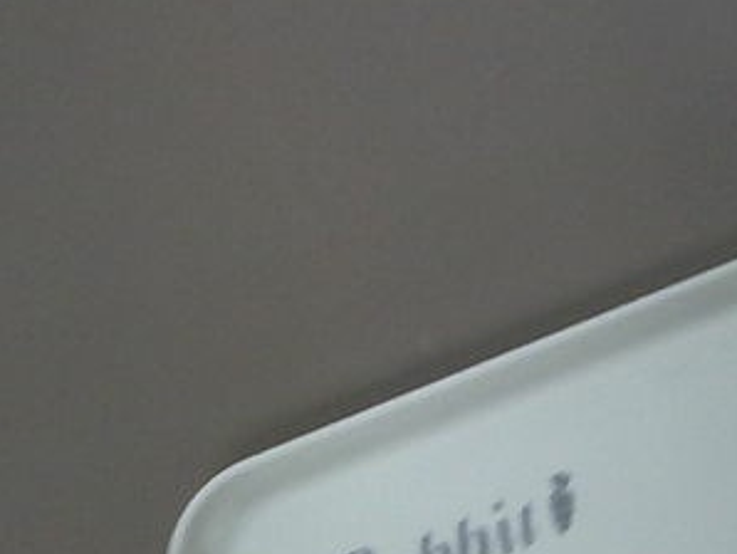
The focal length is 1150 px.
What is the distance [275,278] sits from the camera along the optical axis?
34.0 cm

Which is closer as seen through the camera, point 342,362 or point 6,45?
point 342,362

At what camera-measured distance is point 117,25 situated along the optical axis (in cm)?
35.6

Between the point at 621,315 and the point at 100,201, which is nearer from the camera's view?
the point at 621,315

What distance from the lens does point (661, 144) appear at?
0.341 m

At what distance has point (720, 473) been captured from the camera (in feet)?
1.052

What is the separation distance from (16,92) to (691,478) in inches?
8.98

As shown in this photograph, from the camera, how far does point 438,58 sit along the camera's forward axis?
13.76 inches

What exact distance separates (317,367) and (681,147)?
0.410ft

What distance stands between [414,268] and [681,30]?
0.351 ft

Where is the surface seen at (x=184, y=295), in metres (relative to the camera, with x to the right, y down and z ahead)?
(-0.054, 0.006, 0.340)

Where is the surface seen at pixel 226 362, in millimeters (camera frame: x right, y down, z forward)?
(-41, 25, 336)

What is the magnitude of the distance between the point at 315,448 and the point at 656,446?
98 millimetres

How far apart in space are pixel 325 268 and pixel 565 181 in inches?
2.95

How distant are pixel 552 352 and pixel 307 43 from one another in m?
0.118

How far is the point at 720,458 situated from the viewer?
0.321 m

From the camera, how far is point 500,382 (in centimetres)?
32.6

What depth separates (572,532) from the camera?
32.0 centimetres

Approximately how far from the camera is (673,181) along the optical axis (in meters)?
0.339

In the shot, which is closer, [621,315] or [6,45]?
[621,315]

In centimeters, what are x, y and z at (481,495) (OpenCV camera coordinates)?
(3.2, 6.2, 32.3)
